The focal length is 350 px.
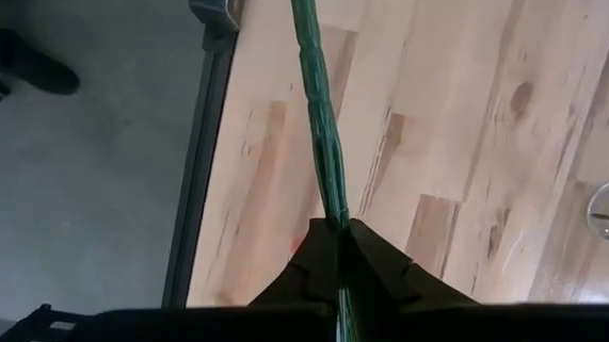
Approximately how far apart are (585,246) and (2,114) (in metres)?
1.45

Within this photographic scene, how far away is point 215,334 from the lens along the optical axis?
3.6 cm

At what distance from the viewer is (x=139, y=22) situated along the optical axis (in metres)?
1.07

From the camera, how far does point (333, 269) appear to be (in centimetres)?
7.1

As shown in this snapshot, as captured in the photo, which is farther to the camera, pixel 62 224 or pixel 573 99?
pixel 62 224

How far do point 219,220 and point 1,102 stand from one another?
1.19 meters

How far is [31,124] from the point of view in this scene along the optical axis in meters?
1.10

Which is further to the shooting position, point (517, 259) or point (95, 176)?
point (95, 176)

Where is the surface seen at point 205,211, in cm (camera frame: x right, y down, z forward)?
(-8.5, 3.5, 29.8)

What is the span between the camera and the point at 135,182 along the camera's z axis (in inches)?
45.17

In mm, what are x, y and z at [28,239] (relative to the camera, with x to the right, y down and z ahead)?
(-913, 226, 1155)

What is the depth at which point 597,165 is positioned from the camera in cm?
30.9

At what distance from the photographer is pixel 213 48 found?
0.905 ft

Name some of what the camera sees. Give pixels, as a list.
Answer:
- green flower stem (317,98)

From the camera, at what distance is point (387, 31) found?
0.28m

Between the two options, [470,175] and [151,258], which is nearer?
[470,175]

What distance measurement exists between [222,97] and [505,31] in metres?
0.24

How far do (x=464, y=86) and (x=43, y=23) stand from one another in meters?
1.26
